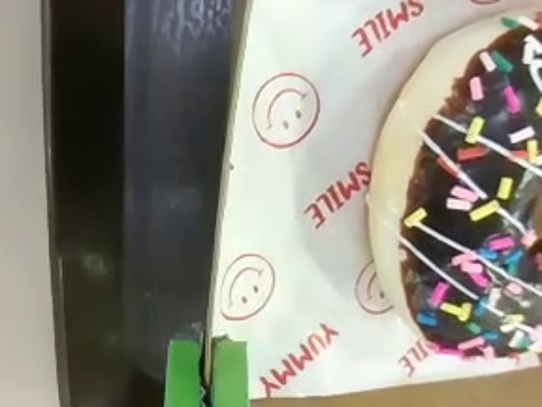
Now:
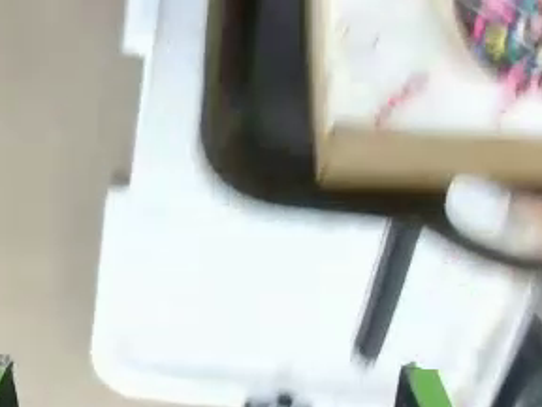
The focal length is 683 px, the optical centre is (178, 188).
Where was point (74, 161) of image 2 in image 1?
[49, 297]
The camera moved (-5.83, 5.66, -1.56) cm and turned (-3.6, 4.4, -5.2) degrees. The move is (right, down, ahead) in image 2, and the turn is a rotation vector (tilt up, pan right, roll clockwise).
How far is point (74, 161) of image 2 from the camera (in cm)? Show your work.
In image 1: (49, 297)
Lens distortion: small
Corrected for the turn = (49, 297) rotated by (3.6, -4.4, 5.2) degrees = (-13, 240)
Shift in x = -13 - 74 = -87 px
Pixels from centre = -13 - 178 = -191 px
Depth = (focal length × move right - pixels from centre × move ahead) / shift = (683 × (-5.83) - (-191) × (-1.56)) / (-87) = (-3981.89 - 297.96) / (-87) = -4279.85 / (-87) = 49.2 cm
